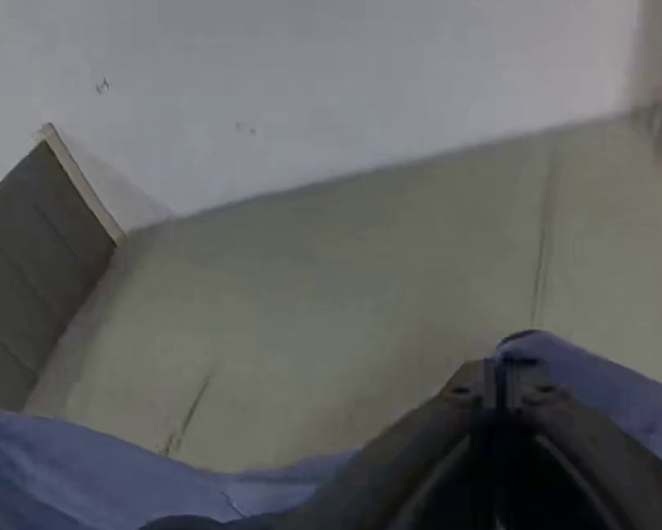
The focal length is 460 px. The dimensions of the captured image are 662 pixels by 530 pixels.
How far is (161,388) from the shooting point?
0.783m

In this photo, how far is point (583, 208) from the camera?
0.630m

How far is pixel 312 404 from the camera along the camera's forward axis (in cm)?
62.3

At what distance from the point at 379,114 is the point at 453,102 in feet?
0.506

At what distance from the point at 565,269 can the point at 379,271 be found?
29.6 centimetres

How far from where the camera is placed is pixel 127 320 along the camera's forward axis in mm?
987

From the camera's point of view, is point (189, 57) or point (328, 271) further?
point (189, 57)

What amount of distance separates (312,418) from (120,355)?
0.506m

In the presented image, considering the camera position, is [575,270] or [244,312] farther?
[244,312]

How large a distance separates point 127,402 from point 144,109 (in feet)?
2.125

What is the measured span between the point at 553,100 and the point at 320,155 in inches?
20.31

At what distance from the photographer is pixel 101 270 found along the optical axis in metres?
1.254

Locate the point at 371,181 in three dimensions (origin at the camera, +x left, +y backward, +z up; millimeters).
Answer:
(-83, -946, 172)

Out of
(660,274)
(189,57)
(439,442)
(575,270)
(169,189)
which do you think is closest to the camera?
(439,442)

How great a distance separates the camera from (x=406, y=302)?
67.3cm

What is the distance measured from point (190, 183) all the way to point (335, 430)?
79.9 centimetres

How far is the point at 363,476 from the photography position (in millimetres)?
75

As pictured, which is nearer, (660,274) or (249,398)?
(660,274)

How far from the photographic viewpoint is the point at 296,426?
610mm

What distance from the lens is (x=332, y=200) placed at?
960mm

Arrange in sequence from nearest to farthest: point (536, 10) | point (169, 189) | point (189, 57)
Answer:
point (536, 10) → point (189, 57) → point (169, 189)

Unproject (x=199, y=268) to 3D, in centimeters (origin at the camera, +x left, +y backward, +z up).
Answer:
(28.8, -100.3, -1.4)

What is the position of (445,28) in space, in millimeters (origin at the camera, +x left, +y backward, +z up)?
(-190, -742, 427)
